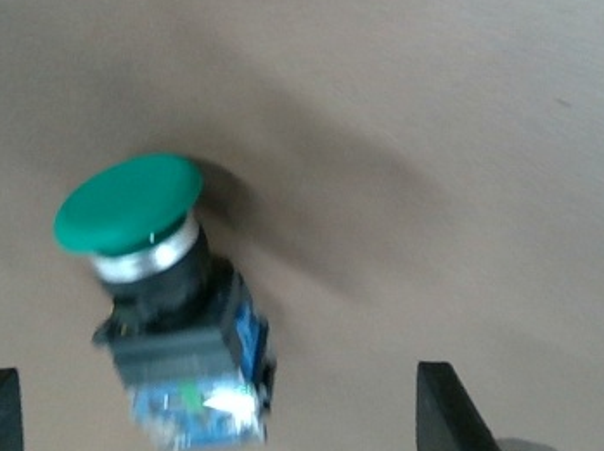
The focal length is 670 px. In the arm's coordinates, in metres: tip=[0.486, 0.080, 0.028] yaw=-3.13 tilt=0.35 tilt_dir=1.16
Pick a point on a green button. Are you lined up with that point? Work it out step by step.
Green button: pixel (160, 303)
Where the gripper would land: (233, 338)
Gap right in the image ≈ -0.018 m
Gap up in the image ≈ 0.011 m
Image right, in the arm's axes = (cos(yaw), sin(yaw)) = (cos(-3.13), sin(-3.13)) = (-1.000, -0.012)
Image up, in the arm's axes = (-sin(yaw), cos(yaw)) = (0.012, -1.000)
Move = gap right · image right + gap up · image up = -0.018 · (-1.000, -0.012) + 0.011 · (0.012, -1.000) = (0.018, -0.011) m
New position = tip + move = (0.486, 0.080) + (0.018, -0.011) = (0.504, 0.069) m
Distance to move = √(0.018² + (-0.011)²) = 0.021 m
Lined up (within 0.02 m)? 0.021 ≥ 0.02, so no
